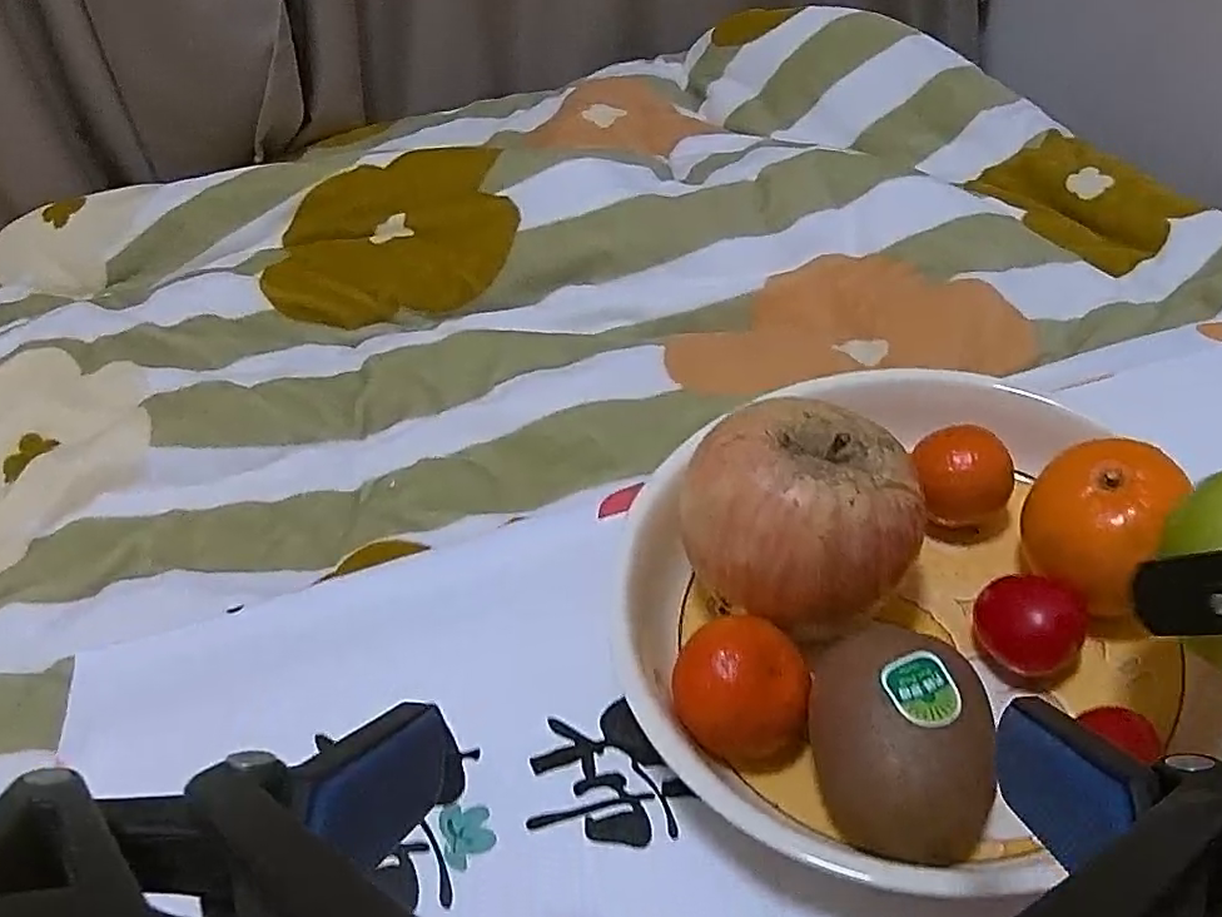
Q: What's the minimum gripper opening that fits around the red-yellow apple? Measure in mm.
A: 67 mm
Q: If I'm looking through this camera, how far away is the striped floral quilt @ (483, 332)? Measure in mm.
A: 732 mm
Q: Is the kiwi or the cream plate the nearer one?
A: the kiwi
